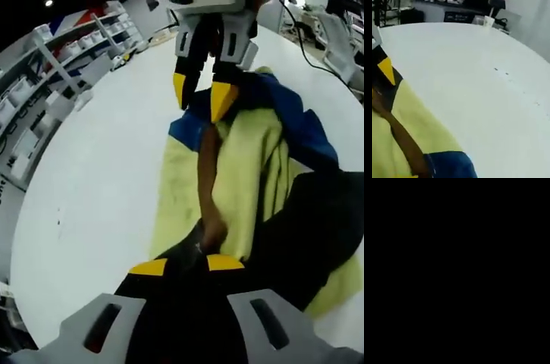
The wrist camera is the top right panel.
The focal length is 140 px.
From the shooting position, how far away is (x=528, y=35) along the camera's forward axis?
203.7 cm

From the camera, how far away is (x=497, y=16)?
208.9 cm

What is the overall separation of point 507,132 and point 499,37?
0.652 meters

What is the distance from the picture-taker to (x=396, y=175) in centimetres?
10.2

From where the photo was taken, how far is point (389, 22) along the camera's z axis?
308.1 centimetres

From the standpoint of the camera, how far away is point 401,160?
0.128 metres

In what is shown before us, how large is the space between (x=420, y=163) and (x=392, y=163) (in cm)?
3.3

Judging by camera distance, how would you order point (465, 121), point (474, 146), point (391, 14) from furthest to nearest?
point (391, 14)
point (465, 121)
point (474, 146)

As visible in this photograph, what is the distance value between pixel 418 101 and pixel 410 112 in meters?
0.024

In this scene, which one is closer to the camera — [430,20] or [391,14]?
[430,20]

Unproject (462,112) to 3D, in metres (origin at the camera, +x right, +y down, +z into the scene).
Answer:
(0.003, 0.039, 0.218)

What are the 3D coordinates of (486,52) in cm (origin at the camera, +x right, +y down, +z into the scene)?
(9.2, -12.8, 45.9)

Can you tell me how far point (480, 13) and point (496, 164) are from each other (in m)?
2.525

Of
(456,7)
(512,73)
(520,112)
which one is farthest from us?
(456,7)

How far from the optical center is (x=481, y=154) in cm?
16.9

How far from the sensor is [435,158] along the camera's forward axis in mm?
136

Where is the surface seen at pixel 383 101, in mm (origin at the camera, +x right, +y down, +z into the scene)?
(-111, 14, 172)

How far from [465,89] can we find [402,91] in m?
0.120

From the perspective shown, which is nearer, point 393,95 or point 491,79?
point 393,95

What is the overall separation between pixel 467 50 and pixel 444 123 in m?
0.301

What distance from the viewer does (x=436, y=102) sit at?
222mm

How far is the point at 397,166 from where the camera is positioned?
119 mm

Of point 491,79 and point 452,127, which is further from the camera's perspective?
point 491,79
